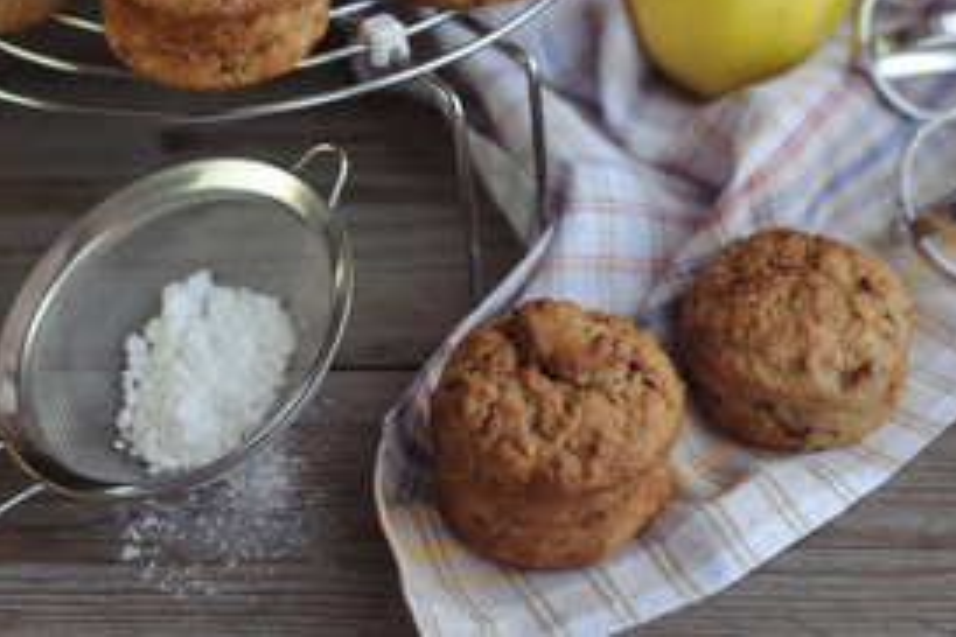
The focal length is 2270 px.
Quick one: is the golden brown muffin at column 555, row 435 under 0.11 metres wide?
Yep.
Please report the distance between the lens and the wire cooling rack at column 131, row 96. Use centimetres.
Approximately 72.2 centimetres.
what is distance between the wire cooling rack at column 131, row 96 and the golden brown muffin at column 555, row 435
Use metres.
About 0.230 metres, straight-line.
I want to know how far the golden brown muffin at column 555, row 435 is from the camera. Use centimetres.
55.4 centimetres.
